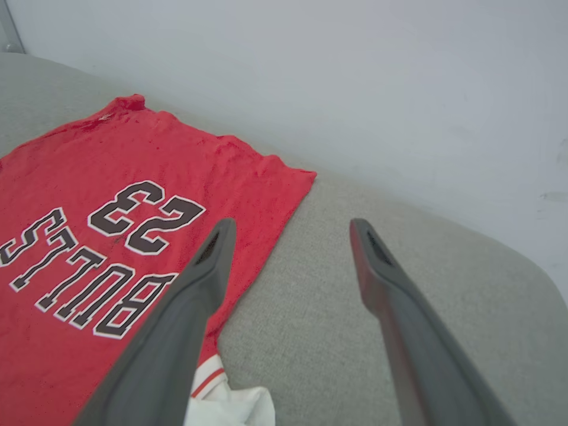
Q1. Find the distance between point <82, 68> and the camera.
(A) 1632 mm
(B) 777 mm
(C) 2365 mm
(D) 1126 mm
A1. B

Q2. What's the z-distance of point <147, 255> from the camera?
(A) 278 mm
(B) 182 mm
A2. A

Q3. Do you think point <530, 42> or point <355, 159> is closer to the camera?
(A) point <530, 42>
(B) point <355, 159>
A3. A

